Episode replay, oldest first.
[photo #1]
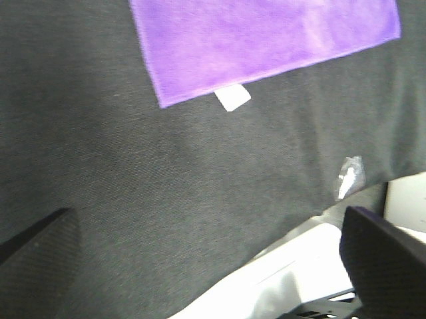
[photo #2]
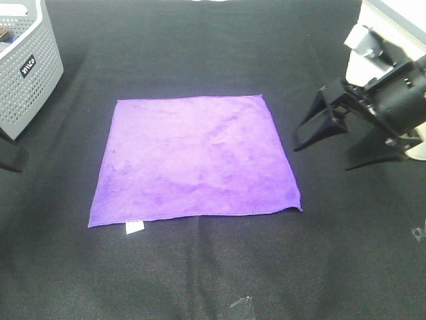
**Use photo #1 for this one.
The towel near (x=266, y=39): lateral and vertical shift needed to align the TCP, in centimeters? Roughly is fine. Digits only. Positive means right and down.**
(6, -5)

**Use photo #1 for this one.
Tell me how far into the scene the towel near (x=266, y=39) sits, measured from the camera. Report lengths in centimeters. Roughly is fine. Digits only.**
31

